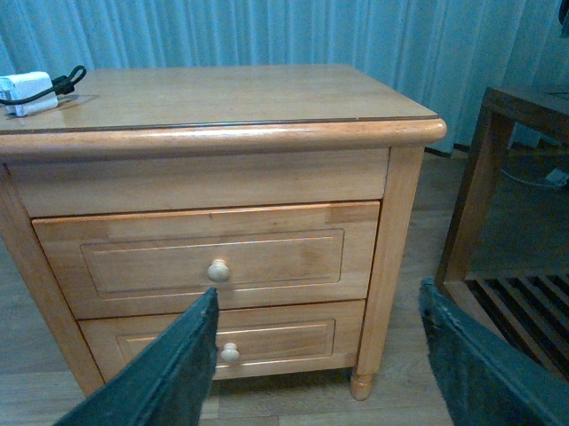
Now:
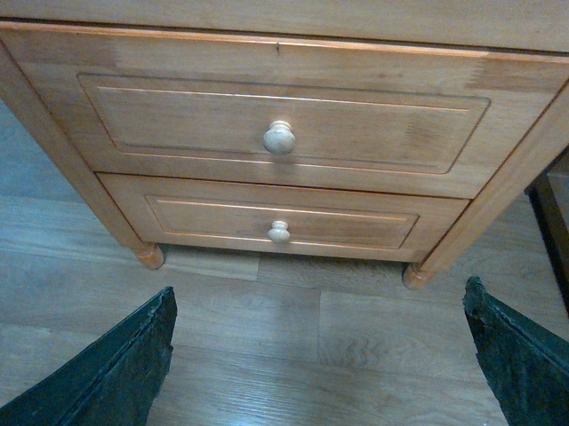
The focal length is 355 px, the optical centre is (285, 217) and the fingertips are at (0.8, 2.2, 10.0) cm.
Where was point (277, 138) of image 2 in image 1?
[216, 269]
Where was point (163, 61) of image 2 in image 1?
[139, 231]
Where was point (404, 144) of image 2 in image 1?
[303, 264]
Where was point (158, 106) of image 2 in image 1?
[134, 260]
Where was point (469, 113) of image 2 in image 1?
[335, 238]
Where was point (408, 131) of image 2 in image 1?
[302, 255]
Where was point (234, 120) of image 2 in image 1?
[187, 263]
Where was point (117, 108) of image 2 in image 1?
[105, 265]
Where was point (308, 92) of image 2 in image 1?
[233, 239]
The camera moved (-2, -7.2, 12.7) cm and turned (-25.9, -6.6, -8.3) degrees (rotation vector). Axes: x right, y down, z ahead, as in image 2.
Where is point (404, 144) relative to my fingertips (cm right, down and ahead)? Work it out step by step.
Same point in image 1: (303, 264)
Lens distortion: small
With the camera's turn undone = (303, 264) rotated by (25.9, 6.6, 8.3) degrees = (351, 105)
Parallax in x = 351 − 404 = -53 px
Pixels from centre = 351 − 285 = 66 px
Depth = (focal length × move right − pixels from centre × move ahead) ÷ parallax = (355 × (-2) − 66 × 12.7) ÷ (-53) = (-710 − 838.2) ÷ (-53) = -1548.2 ÷ (-53) = 29.2 cm
Right of the camera = (x − centre x) × depth ÷ focal length = (404 − 285) × 29.2 ÷ 355 = 9.8 cm
Down from the camera = (y − centre y) × depth ÷ focal length = (144 − 217) × 29.2 ÷ 355 = -6.0 cm
From the fingertips = (right, down, depth) − fingertips = (9.8, -6.0, 29.2) − (0.8, 2.2, 10.0) = (9.0, -8.2, 19.2) cm
If I closed now, would that point be between the fingertips? no
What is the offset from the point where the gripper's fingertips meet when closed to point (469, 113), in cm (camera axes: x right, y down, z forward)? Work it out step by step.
Same point in image 1: (335, 238)
Lens distortion: small
With the camera's turn undone = (335, 238) rotated by (25.9, 6.6, 8.3) degrees = (392, 80)
Parallax in x = 392 − 469 = -77 px
Pixels from centre = 392 − 285 = 107 px
Depth = (focal length × move right − pixels from centre × move ahead) ÷ parallax = (355 × (-2) − 107 × 12.7) ÷ (-77) = (-710 − 1358.9) ÷ (-77) = -2068.9 ÷ (-77) = 26.9 cm
Right of the camera ≈ 14.1 cm
Down from the camera ≈ -8.0 cm
From the fingertips = (right, down, depth) − fingertips = (14.1, -8.0, 26.9) − (0.8, 2.2, 10.0) = (13.3, -10.2, 16.9) cm
If I closed now, would that point be between the fingertips? no
